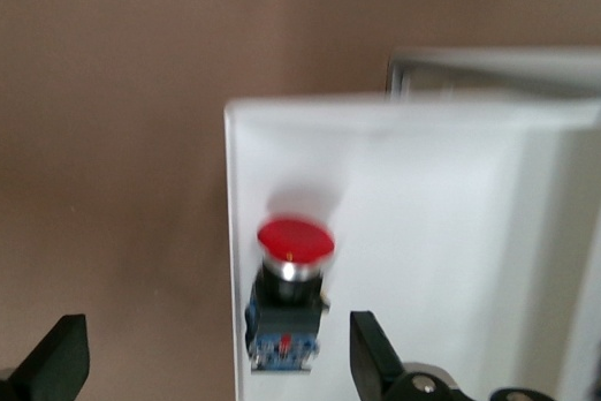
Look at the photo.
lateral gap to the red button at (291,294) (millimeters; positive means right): 31
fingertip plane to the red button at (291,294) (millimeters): 43
